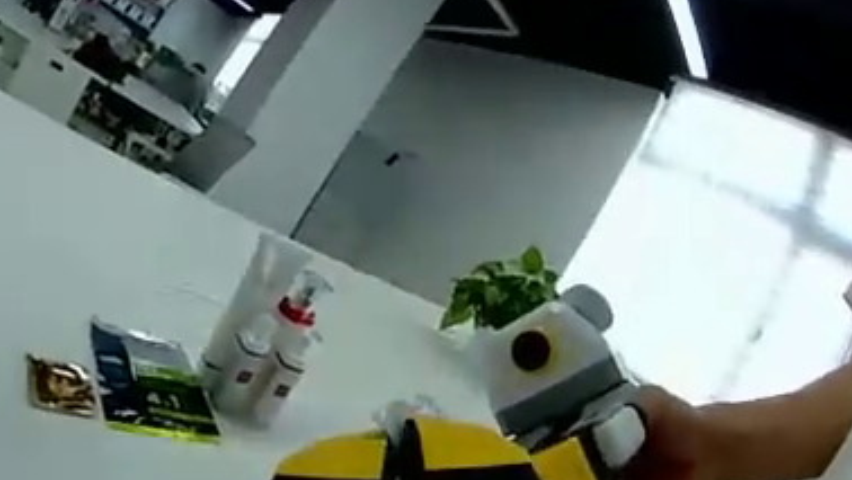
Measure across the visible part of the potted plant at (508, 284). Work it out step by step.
Actual size ≈ 36.6 cm
Edges: (441, 324), (546, 263)
Size in pixels = sqrt((546 - 441)^2 + (324 - 263)^2) = 121 px
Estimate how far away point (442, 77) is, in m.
3.994
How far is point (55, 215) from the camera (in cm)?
54.8
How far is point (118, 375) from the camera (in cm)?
36.7
